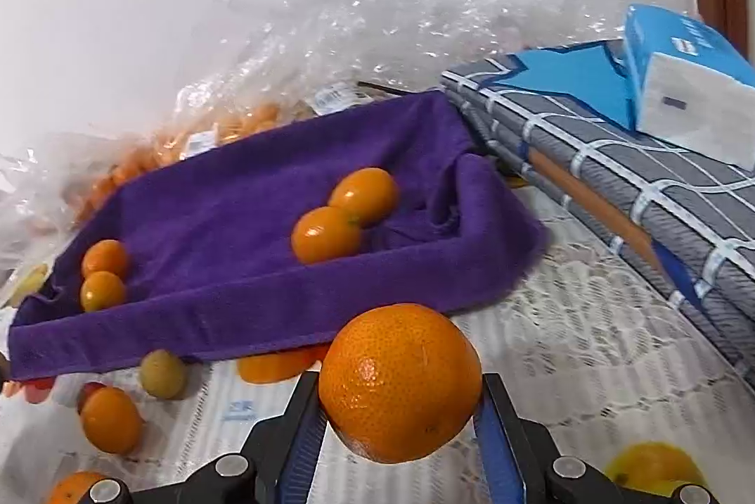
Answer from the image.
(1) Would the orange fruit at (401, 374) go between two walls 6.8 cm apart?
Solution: yep
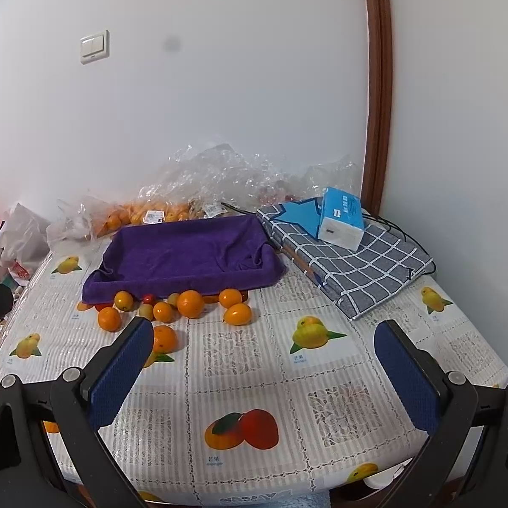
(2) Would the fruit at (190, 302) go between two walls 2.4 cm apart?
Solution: nope
